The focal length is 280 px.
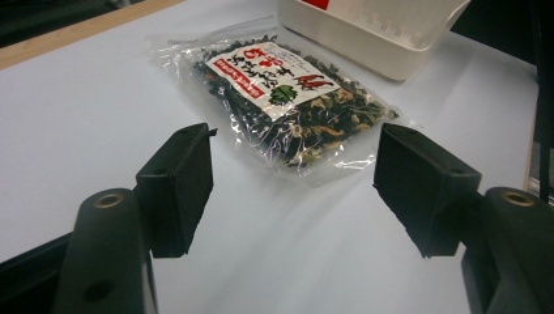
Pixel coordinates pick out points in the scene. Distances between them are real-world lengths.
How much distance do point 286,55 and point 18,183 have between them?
0.285 metres

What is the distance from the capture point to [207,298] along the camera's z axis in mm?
187

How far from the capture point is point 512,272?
52 mm

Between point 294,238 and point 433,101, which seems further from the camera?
point 433,101

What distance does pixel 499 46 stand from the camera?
1.621ft

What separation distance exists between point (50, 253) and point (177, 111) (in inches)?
9.53

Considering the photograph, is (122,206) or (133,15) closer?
(122,206)

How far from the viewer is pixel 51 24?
1.477 metres

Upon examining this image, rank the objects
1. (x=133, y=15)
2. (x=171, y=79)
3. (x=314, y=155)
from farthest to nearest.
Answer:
1. (x=133, y=15)
2. (x=171, y=79)
3. (x=314, y=155)

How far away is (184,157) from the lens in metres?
0.080

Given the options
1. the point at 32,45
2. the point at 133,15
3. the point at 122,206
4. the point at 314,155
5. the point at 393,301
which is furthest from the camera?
the point at 133,15

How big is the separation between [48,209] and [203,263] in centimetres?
12.5

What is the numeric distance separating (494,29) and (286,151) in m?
0.492

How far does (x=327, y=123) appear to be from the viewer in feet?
0.906

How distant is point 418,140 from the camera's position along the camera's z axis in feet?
0.296

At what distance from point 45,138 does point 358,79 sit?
34.4 centimetres

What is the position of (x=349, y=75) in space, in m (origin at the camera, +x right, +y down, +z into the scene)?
(0.089, -0.097, 0.339)

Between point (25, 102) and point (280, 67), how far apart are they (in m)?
0.258

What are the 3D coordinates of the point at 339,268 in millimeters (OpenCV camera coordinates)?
(48, 84, 211)

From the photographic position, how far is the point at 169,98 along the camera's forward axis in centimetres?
30.0

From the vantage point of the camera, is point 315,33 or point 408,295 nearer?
point 408,295

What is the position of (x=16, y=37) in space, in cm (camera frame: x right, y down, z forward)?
(-126.3, -58.1, 137.2)

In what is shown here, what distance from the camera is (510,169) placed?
0.984 ft
